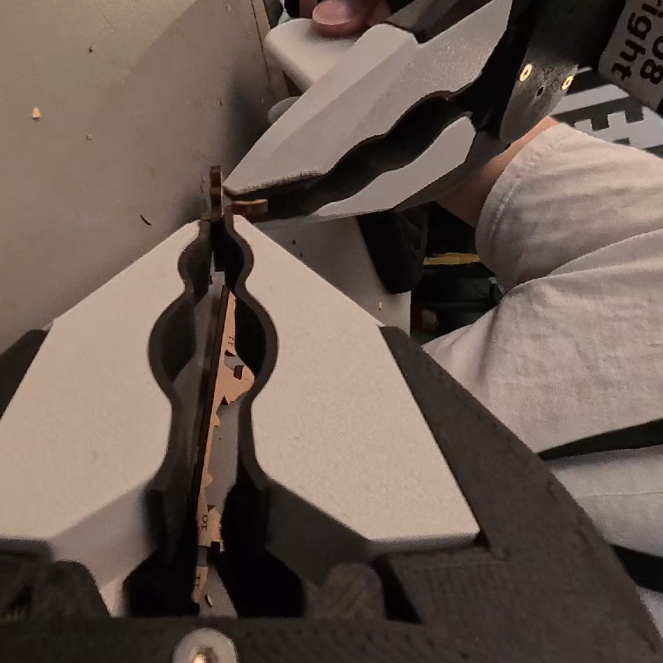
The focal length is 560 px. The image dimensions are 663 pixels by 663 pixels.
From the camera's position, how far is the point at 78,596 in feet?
0.188

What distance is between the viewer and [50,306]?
0.346 feet

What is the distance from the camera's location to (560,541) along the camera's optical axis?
0.240 ft

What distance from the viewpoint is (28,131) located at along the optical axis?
4.00 inches

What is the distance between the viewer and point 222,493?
0.161m

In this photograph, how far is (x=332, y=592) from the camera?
63 mm

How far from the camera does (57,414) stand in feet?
0.246

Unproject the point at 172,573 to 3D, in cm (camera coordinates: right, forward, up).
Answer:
(-3.9, 13.5, -5.7)

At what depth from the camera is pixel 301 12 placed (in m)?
0.214

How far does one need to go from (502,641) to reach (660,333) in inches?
13.94

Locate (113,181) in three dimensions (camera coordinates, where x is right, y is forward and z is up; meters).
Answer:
(-0.054, 0.126, 0.037)
